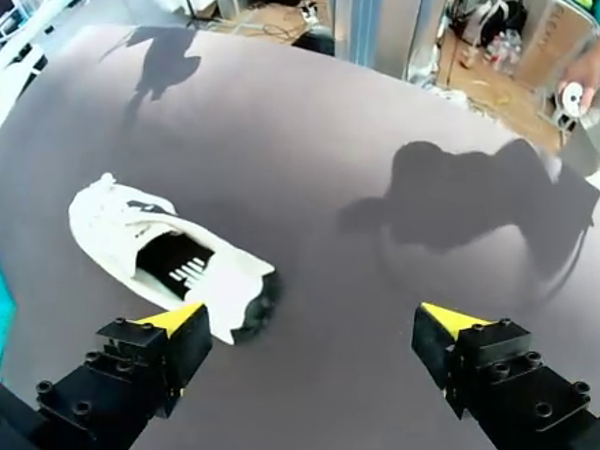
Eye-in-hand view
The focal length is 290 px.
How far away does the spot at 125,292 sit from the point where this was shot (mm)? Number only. 304
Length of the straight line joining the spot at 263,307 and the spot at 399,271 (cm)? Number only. 14.7
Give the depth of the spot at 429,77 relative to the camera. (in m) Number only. 0.956
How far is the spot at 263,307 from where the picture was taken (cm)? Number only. 29.0
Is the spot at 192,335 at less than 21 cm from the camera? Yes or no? yes
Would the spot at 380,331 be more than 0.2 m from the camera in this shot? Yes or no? yes
